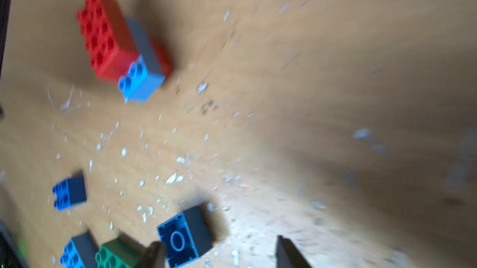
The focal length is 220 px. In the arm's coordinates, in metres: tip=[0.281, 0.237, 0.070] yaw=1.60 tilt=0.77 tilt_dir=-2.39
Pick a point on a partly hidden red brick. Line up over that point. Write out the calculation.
Partly hidden red brick: at (164, 58)
Going straight down, the gripper lands at: (269, 213)
Gap right in the picture ≈ -0.092 m
Gap up in the picture ≈ 0.114 m
Picture right, in the arm's axes = (cos(yaw), sin(yaw)) = (cos(1.60), sin(1.60)) = (-0.029, 1.000)
Picture up, in the arm's axes = (-sin(yaw), cos(yaw)) = (-1.000, -0.029)
Move = gap right × picture right + gap up × picture up = -0.092 × (-0.029, 1.000) + 0.114 × (-1.000, -0.029) = (-0.111, -0.095) m
Target = tip + move = (0.281, 0.237) + (-0.111, -0.095) = (0.170, 0.142) m
Distance to move = √((-0.111)² + (-0.095)²) = 0.146 m
Lined up before the move (within 0.02 m)? 0.146 ≥ 0.02, so no
